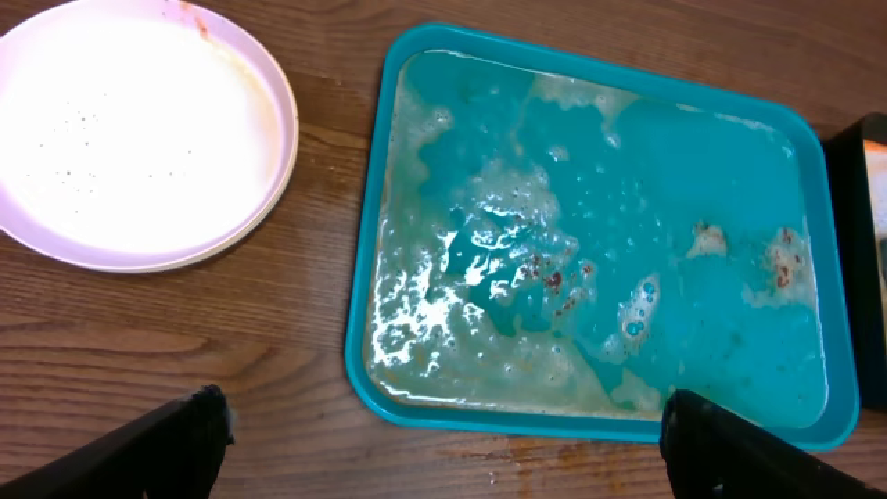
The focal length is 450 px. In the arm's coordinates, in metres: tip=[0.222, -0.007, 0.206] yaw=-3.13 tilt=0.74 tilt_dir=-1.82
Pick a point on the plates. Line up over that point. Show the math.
Plates: pixel (139, 132)
Going straight down, the gripper lands at: (369, 380)
Gap right in the image ≈ -0.161 m
Gap up in the image ≈ 0.158 m
Image right, in the arm's axes = (cos(yaw), sin(yaw)) = (cos(-3.13), sin(-3.13)) = (-1.000, -0.012)
Image up, in the arm's axes = (-sin(yaw), cos(yaw)) = (0.012, -1.000)
Move = gap right * image right + gap up * image up = -0.161 * (-1.000, -0.012) + 0.158 * (0.012, -1.000) = (0.163, -0.156) m
Target = tip + move = (0.222, -0.007) + (0.163, -0.156) = (0.385, -0.163) m
Distance to move = sqrt(0.163^2 + (-0.156)^2) = 0.226 m
Lined up to begin with (within 0.02 m)? 0.226 >= 0.02, so no
